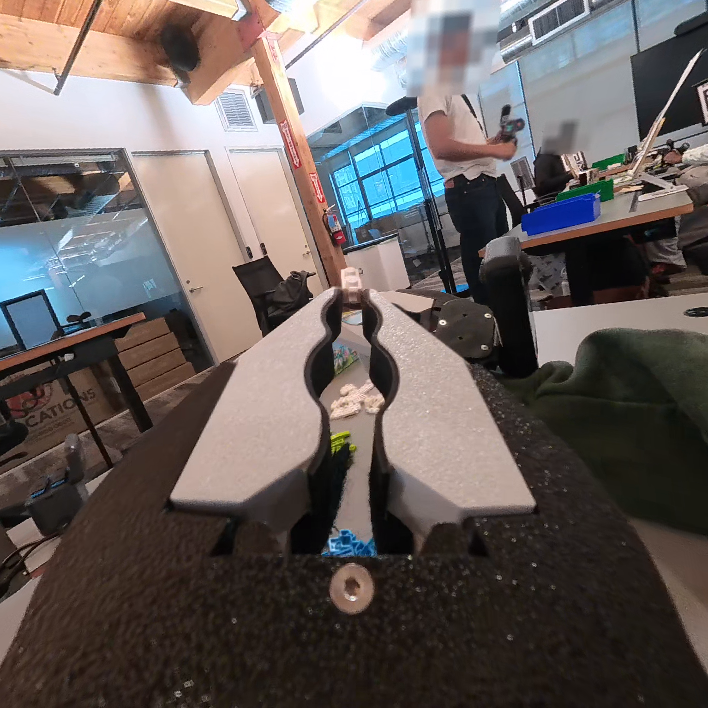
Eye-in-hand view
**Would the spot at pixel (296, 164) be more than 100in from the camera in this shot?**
yes

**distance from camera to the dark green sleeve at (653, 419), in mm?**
234mm

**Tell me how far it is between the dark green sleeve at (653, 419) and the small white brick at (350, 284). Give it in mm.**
216mm

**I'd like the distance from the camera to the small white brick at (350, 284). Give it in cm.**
14.3cm

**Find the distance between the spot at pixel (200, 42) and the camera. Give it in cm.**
367.6cm

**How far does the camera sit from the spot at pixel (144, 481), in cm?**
6.8cm

